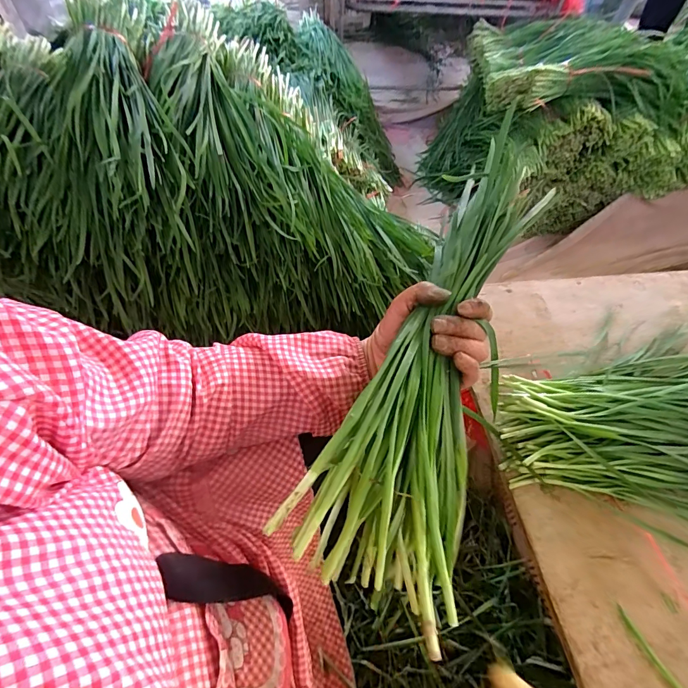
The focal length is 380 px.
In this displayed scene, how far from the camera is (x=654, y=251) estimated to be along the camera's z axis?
119.7 cm

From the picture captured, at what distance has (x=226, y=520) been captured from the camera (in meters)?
0.351

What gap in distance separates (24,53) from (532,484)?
0.984 metres

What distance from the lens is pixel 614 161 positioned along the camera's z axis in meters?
1.010

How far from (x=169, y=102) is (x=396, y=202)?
2.993 feet

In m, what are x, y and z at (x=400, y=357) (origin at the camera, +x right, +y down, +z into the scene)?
(0.043, 0.010, 0.289)

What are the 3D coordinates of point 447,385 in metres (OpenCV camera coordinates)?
(0.083, 0.034, 0.306)

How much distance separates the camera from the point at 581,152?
38.99 inches

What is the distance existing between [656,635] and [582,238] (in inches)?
43.08

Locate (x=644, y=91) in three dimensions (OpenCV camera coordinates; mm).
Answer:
(746, -627, 950)

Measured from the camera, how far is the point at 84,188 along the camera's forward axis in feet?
1.614

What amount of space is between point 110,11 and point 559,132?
0.990 m

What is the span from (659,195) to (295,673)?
1.395 m

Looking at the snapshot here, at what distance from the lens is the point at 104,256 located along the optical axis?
0.515 m

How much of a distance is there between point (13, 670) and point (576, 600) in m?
0.427

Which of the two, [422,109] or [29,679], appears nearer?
[29,679]

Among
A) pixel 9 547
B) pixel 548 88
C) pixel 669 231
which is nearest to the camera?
pixel 9 547

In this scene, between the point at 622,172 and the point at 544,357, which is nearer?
the point at 544,357

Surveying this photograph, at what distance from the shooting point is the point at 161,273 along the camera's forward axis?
1.843 ft

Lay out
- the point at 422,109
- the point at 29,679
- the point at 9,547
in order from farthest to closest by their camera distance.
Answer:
the point at 422,109 → the point at 9,547 → the point at 29,679

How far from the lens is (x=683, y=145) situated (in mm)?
978

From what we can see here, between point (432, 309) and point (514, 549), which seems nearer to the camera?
point (432, 309)

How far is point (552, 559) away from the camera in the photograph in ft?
1.244
